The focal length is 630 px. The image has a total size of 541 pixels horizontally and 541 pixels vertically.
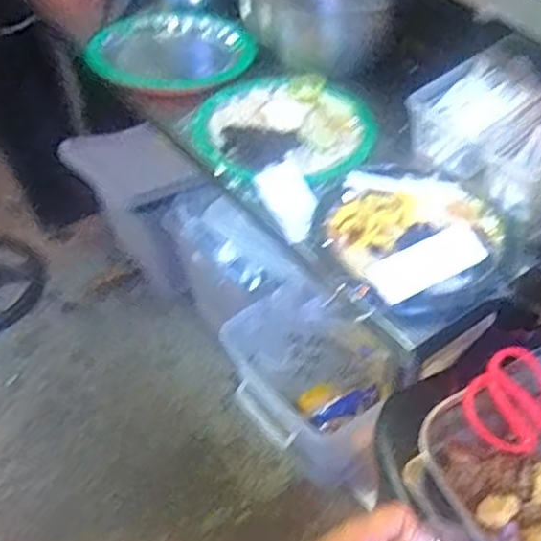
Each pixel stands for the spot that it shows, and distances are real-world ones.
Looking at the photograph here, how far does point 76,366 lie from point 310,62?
1062 millimetres

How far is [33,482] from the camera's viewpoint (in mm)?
1432

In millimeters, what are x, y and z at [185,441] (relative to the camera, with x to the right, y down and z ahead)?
(-189, 398, 1465)

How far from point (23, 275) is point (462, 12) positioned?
1.40 m

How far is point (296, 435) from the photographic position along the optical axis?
1090mm

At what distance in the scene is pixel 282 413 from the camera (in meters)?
1.11

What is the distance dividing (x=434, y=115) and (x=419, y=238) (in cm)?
25.0

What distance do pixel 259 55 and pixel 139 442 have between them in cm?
91.4

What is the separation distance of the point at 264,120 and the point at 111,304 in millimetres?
1016

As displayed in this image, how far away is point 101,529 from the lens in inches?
53.11

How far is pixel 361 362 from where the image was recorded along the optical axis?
1.13 m

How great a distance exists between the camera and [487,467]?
23.39 inches

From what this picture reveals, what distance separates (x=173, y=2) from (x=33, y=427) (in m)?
0.99

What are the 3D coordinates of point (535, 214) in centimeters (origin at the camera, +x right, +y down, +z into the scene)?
(32.7, -6.8, 73.5)

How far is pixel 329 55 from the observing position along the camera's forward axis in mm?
966

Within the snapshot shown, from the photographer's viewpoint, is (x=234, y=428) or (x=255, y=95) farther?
(x=234, y=428)

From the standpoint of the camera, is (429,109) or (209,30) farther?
(209,30)

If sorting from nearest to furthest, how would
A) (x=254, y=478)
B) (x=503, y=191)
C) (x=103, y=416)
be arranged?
(x=503, y=191)
(x=254, y=478)
(x=103, y=416)

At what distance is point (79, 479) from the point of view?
144.2 cm

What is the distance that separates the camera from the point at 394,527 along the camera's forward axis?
1.373 feet

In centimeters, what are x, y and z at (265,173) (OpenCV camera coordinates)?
(-0.1, -12.6, 85.8)

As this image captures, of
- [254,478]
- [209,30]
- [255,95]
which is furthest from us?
[254,478]
